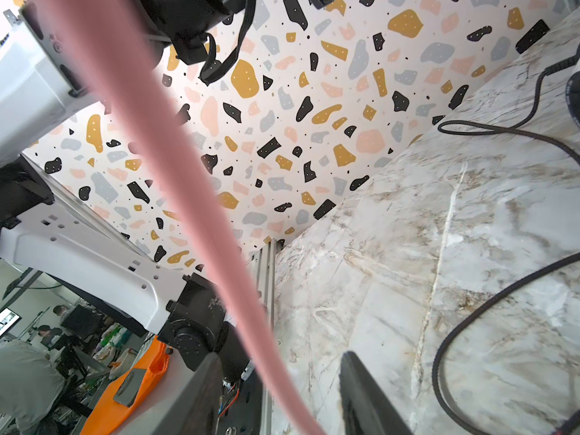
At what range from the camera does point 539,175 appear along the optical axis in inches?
11.29

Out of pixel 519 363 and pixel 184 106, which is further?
pixel 184 106

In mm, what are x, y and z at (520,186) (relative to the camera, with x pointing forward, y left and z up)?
(293, -248, 32)

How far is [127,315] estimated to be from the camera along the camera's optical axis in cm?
34.7

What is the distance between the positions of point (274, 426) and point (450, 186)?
1.174 feet

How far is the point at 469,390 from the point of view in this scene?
0.20 metres

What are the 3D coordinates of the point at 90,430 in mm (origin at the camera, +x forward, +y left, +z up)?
(599, 467, -466)

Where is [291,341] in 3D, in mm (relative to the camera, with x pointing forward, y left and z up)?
(374, -1, -165)

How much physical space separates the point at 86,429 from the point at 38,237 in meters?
0.60

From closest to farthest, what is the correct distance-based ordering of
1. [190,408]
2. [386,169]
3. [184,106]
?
[190,408]
[386,169]
[184,106]

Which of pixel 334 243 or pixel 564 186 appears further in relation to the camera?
pixel 334 243

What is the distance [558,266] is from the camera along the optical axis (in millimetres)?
219

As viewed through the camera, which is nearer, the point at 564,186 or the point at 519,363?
the point at 519,363

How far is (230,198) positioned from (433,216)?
1.450 ft

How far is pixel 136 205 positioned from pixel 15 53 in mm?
500

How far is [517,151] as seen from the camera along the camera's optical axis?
32.9 centimetres

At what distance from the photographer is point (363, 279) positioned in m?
0.36

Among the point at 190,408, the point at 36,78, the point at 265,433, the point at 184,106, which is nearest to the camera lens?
the point at 190,408

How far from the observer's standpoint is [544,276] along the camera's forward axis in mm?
222

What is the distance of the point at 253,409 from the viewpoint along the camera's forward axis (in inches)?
12.74

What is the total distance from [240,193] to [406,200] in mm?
374

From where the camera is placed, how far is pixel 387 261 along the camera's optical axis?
0.35 m

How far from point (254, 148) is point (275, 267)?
254mm
